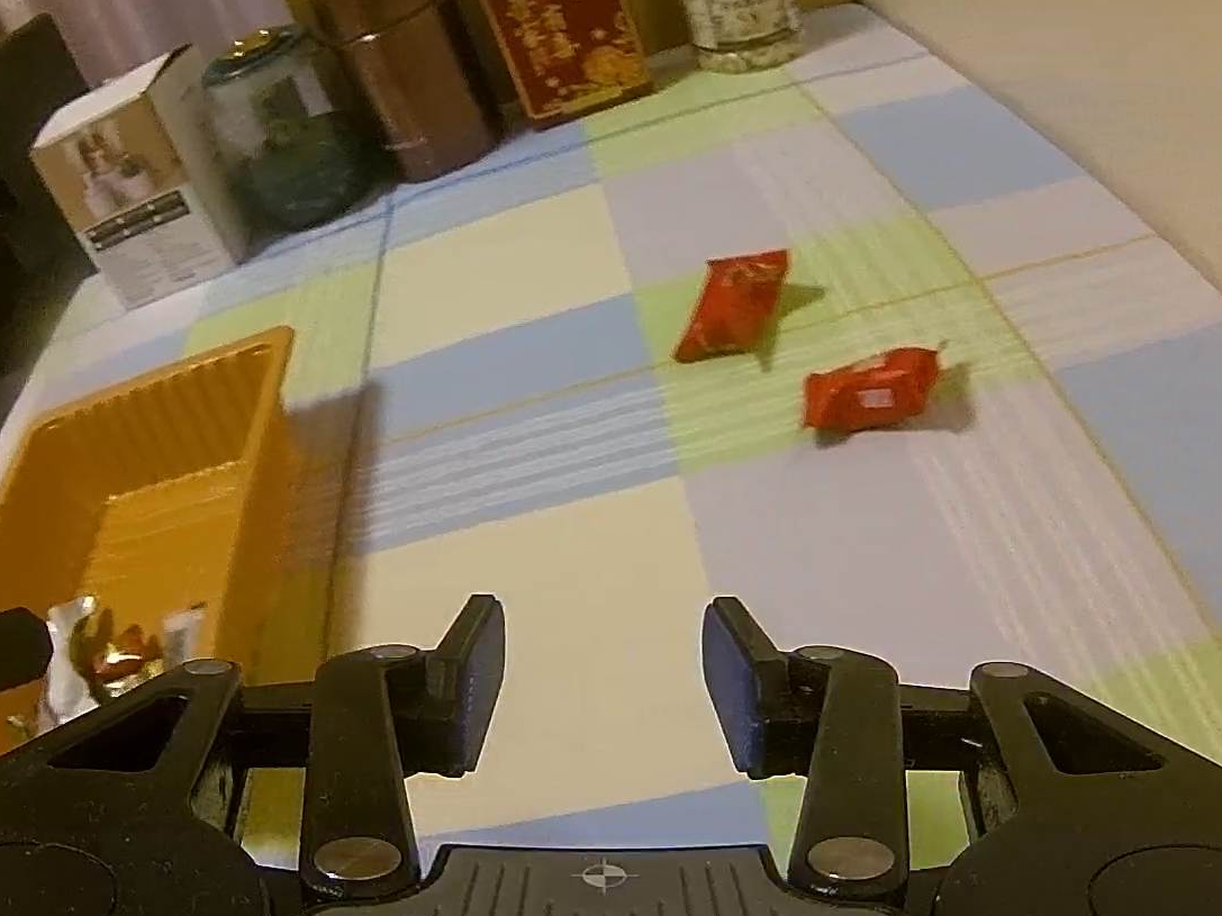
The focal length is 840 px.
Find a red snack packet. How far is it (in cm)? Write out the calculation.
Location: (739, 299)
Opposite edges: (700, 294), (769, 320)
Apparent size = √((769 − 700)² + (320 − 294)²) = 74 px
Physical size ≈ 3.7 cm
Distance = focal length × physical size / apparent size = 840 × 3.7 / 74 = 42.0 cm
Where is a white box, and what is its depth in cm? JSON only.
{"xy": [127, 156], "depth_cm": 59.7}
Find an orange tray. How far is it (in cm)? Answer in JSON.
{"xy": [145, 497], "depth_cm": 48.5}
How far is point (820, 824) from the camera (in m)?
0.06
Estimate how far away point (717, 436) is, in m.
0.39
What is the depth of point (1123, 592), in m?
0.27
